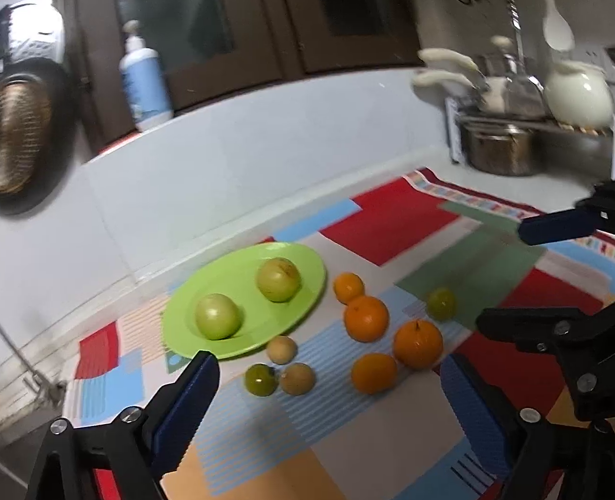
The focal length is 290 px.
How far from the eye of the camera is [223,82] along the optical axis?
444mm

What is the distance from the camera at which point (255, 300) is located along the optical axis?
0.351 meters

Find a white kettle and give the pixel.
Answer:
(577, 95)

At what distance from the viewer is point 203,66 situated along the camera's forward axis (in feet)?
1.365

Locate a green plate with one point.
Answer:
[302, 262]

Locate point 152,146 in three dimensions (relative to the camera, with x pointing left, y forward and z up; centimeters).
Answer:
(22.8, 36.8, 15.3)

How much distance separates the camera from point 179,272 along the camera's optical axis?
433 mm

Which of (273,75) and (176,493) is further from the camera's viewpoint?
(273,75)

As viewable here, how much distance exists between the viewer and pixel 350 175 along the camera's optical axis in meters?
0.543

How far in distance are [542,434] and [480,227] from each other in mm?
382

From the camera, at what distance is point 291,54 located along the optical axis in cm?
47.4

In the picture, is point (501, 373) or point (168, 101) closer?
point (501, 373)

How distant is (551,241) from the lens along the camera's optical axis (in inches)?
5.34

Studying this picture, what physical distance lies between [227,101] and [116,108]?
0.195 m

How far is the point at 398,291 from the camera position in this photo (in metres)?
0.305

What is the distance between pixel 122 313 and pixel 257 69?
0.477 m

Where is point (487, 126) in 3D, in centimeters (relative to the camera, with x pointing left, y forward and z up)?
(-37.0, 49.5, 27.0)

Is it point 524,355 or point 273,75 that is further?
point 273,75

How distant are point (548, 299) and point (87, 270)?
2.009ft

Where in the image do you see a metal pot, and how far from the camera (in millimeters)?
(501,152), 496 millimeters
